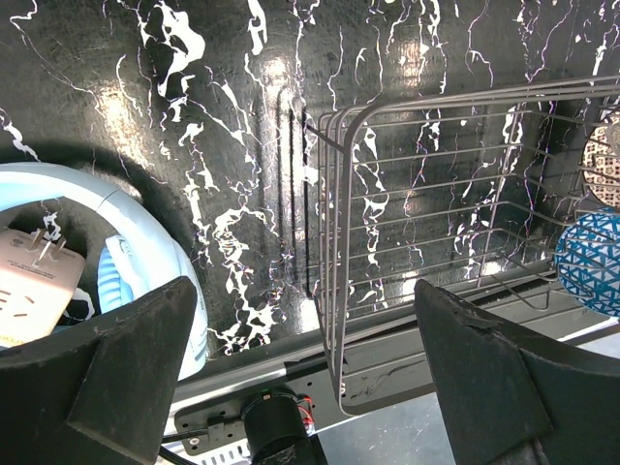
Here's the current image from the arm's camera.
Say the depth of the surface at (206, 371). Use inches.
15.8 in
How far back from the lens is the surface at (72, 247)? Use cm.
29.4 cm
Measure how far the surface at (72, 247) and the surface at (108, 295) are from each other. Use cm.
8.8 cm
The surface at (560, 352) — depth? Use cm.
7.8 cm
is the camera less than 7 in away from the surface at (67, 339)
Yes
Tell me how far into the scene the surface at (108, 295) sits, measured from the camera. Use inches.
9.3 in
